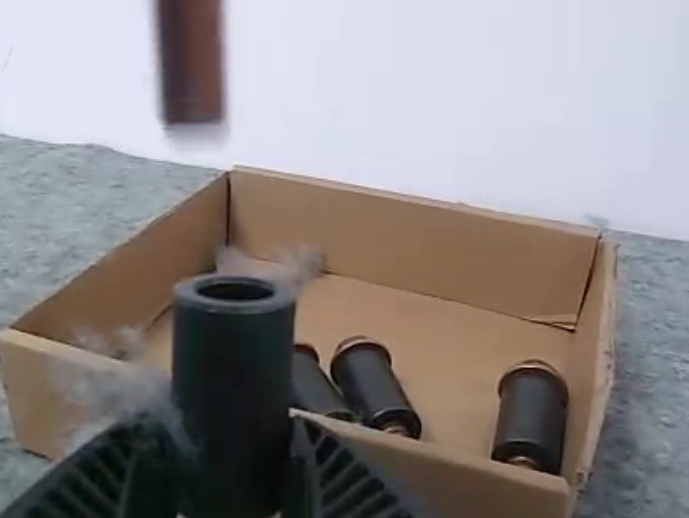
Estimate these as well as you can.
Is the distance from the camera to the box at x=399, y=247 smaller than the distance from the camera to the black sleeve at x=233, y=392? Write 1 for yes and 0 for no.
0
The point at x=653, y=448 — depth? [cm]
25.5 cm
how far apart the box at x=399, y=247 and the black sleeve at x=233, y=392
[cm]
21.6 cm
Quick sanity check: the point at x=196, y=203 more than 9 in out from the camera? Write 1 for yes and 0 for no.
1
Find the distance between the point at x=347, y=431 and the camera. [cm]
18.0 cm
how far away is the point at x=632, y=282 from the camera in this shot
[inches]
14.1 in
